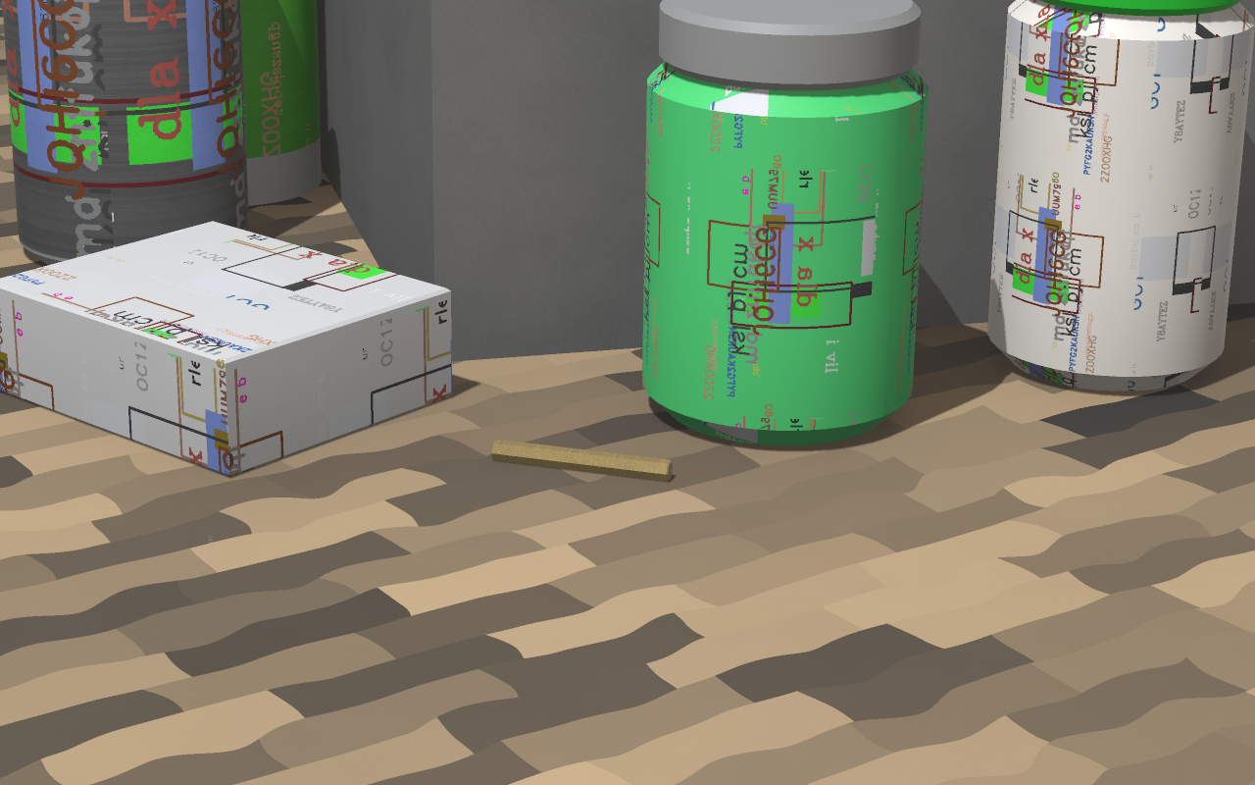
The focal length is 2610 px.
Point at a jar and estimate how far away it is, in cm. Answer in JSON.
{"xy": [783, 216], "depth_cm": 59.2}
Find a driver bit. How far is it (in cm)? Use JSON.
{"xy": [581, 460], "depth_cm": 59.8}
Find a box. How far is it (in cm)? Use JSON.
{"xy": [224, 344], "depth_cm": 59.3}
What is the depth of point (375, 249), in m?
0.752
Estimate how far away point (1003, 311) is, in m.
0.663
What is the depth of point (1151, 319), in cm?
64.3
